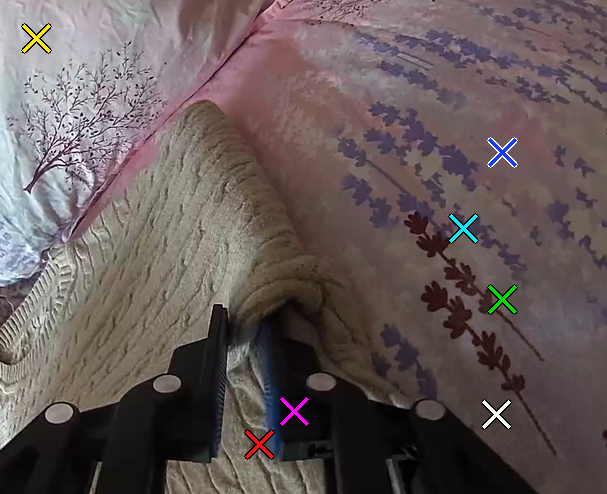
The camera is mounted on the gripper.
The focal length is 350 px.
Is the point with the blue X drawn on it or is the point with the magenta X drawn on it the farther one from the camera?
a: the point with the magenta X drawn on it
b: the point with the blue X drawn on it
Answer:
b
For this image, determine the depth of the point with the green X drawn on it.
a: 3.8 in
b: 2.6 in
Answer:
a
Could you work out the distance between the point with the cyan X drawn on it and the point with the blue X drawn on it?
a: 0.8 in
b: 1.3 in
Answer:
b
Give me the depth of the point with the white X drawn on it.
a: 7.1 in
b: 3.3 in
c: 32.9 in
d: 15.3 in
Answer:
b
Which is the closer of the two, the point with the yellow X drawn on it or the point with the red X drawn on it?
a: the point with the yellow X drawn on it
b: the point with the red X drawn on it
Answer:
b
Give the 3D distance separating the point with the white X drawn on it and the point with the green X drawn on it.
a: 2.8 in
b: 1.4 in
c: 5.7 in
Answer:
b
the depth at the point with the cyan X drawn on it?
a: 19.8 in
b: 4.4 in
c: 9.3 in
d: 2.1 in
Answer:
b
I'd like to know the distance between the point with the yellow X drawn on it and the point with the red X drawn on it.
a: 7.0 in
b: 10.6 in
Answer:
b
